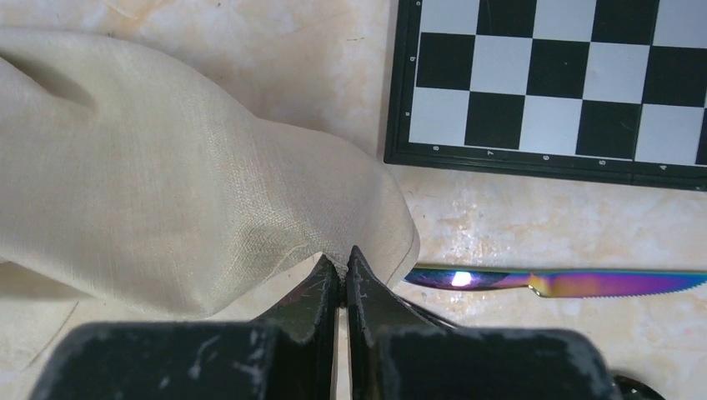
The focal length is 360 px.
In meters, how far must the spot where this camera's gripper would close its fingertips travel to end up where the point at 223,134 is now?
0.084

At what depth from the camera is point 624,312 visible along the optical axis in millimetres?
254

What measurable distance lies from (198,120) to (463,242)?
190mm

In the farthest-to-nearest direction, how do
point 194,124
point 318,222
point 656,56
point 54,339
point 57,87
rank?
point 54,339
point 57,87
point 656,56
point 194,124
point 318,222

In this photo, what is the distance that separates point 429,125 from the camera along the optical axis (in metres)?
0.237

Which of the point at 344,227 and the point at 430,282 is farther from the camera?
the point at 430,282

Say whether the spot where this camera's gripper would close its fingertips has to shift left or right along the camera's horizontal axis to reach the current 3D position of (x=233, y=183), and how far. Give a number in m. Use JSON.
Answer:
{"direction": "left", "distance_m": 0.050}

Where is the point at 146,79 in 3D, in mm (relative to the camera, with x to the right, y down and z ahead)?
(-127, -75, 219)

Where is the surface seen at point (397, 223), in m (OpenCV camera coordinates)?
(0.024, 0.012, 0.197)

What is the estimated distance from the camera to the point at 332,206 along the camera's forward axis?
0.162 m

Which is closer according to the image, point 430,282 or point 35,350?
point 430,282

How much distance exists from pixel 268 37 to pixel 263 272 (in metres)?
0.183

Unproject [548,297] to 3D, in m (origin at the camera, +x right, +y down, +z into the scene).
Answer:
(0.139, 0.068, 0.255)

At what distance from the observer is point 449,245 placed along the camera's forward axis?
26.1 cm

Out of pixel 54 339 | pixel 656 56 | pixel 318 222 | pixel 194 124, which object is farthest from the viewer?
pixel 54 339

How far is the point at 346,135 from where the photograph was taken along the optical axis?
0.262 metres

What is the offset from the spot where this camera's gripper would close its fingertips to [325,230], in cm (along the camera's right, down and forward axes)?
(-0.7, -0.9, -0.3)

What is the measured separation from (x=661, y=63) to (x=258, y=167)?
25.3 centimetres

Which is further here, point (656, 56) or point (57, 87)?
point (57, 87)

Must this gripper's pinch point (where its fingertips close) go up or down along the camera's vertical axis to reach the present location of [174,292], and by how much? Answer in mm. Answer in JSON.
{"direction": "down", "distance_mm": 25}

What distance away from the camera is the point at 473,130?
0.771 feet

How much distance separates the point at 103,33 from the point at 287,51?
14.4 cm

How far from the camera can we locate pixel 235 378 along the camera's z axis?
31mm

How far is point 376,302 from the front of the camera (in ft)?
0.286

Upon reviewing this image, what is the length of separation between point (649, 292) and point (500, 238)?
110 mm

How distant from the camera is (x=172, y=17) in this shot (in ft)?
0.875

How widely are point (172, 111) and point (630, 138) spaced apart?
28.4cm
